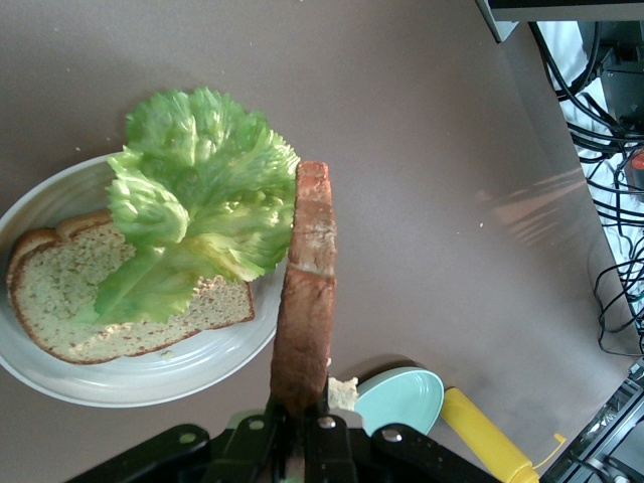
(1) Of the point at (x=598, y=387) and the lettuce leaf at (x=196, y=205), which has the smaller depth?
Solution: lettuce leaf at (x=196, y=205)
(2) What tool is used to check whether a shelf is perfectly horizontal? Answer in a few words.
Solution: a spirit level
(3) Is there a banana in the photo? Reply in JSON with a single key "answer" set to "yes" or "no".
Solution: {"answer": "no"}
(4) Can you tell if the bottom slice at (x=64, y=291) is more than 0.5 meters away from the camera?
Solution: no
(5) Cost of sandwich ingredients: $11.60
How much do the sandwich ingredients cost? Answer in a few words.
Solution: $11.60
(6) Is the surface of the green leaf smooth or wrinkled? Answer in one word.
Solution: wrinkled
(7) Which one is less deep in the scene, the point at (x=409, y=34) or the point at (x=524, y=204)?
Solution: point at (x=409, y=34)
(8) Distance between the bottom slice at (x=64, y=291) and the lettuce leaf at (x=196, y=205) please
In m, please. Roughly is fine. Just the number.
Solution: 0.10
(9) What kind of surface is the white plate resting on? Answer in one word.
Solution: table
